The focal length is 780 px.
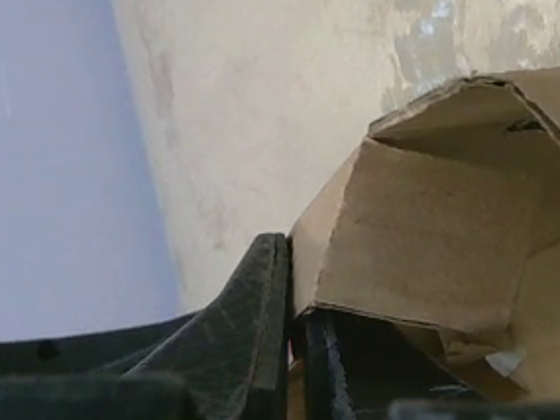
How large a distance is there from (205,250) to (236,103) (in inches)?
7.36

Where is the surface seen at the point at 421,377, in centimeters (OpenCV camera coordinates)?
(1.5, 1.8, 8.3)

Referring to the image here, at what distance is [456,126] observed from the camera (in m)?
0.11

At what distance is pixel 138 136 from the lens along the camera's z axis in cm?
79.0

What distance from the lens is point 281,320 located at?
0.10 m

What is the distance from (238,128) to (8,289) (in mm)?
394

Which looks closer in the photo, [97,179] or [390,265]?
[390,265]

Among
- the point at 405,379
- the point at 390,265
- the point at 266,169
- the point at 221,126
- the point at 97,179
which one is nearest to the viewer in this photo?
the point at 405,379

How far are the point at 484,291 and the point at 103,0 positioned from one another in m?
0.75

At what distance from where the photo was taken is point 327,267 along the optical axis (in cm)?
10.7

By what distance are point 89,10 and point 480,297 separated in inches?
29.47

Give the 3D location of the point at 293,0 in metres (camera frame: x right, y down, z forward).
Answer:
(0.006, -0.091, 0.330)

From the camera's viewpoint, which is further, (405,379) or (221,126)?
(221,126)

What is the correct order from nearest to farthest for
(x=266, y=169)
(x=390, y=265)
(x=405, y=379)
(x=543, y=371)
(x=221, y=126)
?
(x=405, y=379) < (x=390, y=265) < (x=543, y=371) < (x=266, y=169) < (x=221, y=126)

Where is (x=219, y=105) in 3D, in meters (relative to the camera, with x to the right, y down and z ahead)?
(-0.037, -0.065, 0.476)

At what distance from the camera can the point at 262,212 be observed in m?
0.44

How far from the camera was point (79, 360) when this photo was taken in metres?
0.25

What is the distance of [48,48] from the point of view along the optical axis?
776 millimetres

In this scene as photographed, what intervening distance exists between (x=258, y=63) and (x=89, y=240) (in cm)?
42.8

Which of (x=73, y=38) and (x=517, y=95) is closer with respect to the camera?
(x=517, y=95)

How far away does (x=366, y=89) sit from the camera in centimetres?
28.6

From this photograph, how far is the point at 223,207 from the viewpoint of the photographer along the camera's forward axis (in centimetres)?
52.0

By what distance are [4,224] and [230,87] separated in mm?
392
